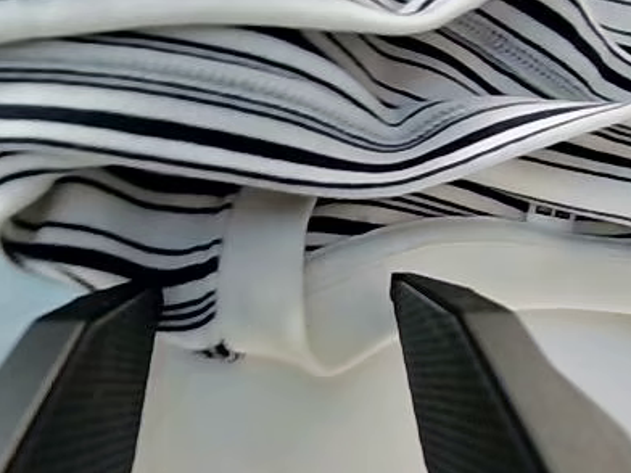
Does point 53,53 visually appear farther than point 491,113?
No

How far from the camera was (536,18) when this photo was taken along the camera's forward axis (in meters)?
0.134

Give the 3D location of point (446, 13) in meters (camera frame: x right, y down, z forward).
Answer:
(0.030, -0.052, 0.114)

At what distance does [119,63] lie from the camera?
3.17 inches

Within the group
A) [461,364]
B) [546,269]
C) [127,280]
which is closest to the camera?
[461,364]

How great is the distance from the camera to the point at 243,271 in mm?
100

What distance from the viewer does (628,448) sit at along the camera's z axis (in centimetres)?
5.9

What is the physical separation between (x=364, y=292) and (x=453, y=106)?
49 mm

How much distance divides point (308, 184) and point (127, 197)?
0.118 ft

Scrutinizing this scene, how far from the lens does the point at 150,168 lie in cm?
8.5

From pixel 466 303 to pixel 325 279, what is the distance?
38 mm

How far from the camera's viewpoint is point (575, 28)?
137 mm

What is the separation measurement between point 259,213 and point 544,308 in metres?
0.085

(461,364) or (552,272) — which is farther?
(552,272)

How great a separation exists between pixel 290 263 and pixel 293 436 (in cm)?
4.4

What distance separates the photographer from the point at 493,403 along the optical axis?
62 mm

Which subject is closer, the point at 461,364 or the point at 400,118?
the point at 461,364

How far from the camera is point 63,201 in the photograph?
9.1 centimetres

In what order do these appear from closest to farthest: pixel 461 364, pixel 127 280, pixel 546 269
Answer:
pixel 461 364 < pixel 127 280 < pixel 546 269

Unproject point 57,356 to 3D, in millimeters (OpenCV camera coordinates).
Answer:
(-35, 16, 65)

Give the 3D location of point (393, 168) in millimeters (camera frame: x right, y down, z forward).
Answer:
(16, -14, 102)

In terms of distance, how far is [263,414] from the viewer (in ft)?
0.377

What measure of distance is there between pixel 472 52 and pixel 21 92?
0.343ft
